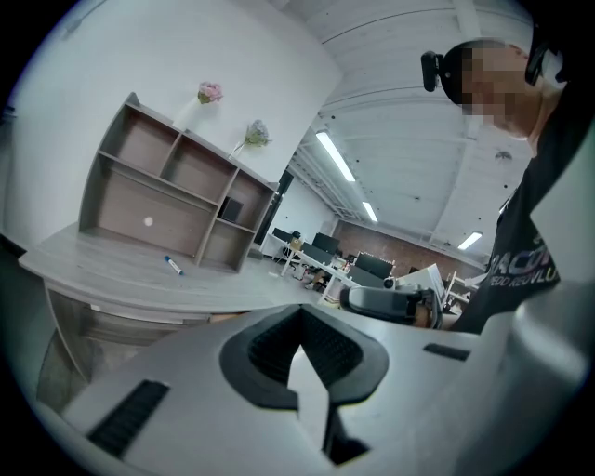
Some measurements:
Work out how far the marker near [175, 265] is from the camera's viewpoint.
about 43 centimetres
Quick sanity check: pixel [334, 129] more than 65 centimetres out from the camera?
yep
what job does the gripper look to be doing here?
It isn't clear from one frame, but it may be about to pick up the pen-like item on the desk.
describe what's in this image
A fisheye view over a gripper shows a wooden desk with a shelf hutch, a marker on the desktop, two flowers above the hutch, and a person in a dark shirt on the right with an office behind.
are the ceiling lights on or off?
The ceiling lights are on.
